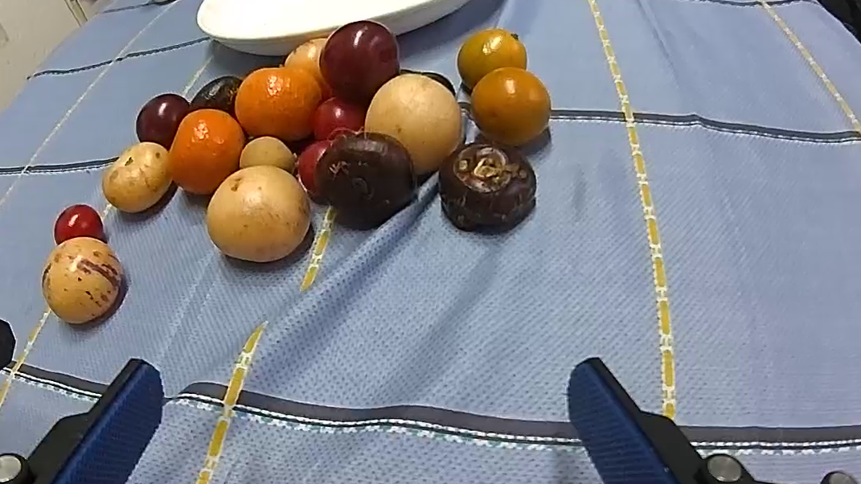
Which of the image's two halves, left or right, should you print if you want the pale round fruit at 257,214 in the print? Answer: left
If this image had been mistakenly mirrored left-to-right, on which side of the pale yellow fruit at 83,275 would the dark fruit at 364,170 appear, right or left? Answer: left
To push the pale round fruit at 257,214 off the farther of the photo's left and right edges, which side of it do I poke, right or left? Answer: left
Seen from the camera, does reaching the pale yellow fruit at 83,275 from its right put the hand between the dark fruit at 364,170 and the pale yellow fruit at 83,275? Answer: yes
